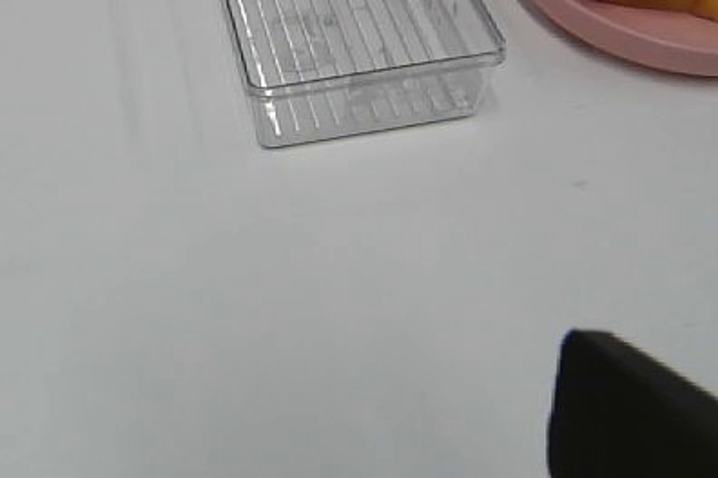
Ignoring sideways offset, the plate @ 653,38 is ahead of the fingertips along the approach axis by 14.6 inches.
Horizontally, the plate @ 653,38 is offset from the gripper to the right.
